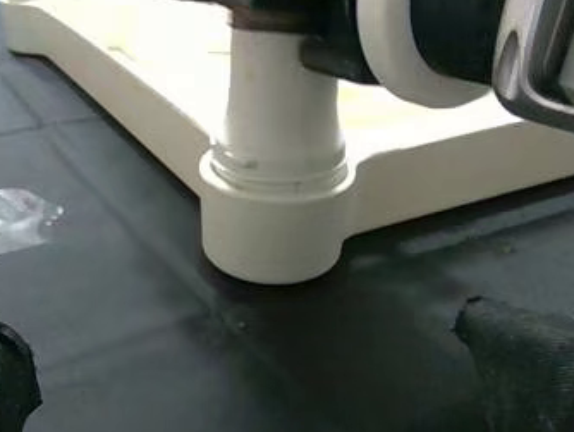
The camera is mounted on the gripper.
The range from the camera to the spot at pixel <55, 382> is 19.4 centimetres.
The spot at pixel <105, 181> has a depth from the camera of 30.8 centimetres.
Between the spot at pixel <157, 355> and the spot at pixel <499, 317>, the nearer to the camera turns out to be the spot at pixel <499, 317>.
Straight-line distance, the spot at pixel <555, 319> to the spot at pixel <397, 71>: 9.5 centimetres.
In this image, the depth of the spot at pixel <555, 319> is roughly 9.3 centimetres.
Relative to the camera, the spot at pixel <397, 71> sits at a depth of 17.5 centimetres.
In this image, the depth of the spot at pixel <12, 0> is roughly 46.3 centimetres.
